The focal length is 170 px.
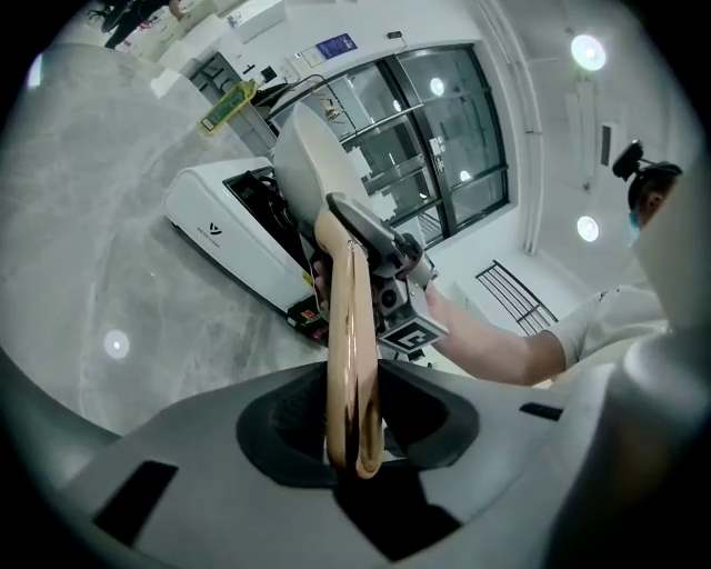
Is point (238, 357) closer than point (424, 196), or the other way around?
point (238, 357)

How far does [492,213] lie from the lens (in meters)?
2.85

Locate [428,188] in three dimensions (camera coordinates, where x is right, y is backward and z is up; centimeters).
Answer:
(127.3, -253.3, 164.2)

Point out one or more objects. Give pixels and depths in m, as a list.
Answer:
- handle (347, 357): 0.082 m
- stove (221, 228): 0.130 m
- pan (307, 167): 0.147 m

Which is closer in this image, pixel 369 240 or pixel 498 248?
pixel 369 240

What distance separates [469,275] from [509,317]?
130.2cm

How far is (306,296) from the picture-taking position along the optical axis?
8.26 inches

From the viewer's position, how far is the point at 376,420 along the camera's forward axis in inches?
2.81

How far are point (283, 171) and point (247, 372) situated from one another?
23.0 cm

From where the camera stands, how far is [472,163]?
2372 millimetres

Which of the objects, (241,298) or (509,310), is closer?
(241,298)

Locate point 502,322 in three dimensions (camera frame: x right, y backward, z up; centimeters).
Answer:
(285.9, -257.4, -76.6)

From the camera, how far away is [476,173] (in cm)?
249.6

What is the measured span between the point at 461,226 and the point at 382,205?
1833mm

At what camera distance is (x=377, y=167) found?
2256 mm

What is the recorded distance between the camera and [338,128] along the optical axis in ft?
5.79

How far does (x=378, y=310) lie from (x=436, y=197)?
325.3 centimetres

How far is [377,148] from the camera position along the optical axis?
2.08 metres
